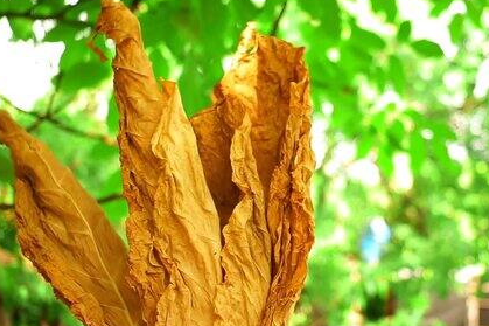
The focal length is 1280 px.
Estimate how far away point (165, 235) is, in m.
1.451
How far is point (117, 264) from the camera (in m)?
1.510
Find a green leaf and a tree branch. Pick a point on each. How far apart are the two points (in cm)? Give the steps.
Green leaf: pixel (83, 76), depth: about 221.9 cm
Tree branch: pixel (44, 116), depth: about 199.5 cm
Offset across the image: about 8.1 cm
Depth offset = 221.9 - 199.5 = 22.4 cm
Distance = sqrt(offset across the image^2 + depth offset^2) = sqrt(8.1^2 + 22.4^2) = 23.8 cm
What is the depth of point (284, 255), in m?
1.474
